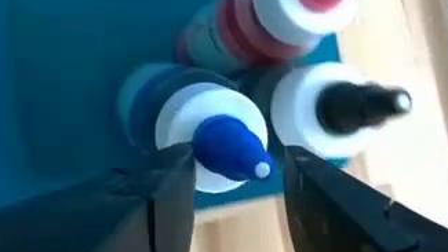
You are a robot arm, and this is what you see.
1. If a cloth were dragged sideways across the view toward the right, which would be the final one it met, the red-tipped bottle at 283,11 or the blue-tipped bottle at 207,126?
The red-tipped bottle
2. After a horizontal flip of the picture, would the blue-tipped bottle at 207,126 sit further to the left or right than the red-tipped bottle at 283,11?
Right
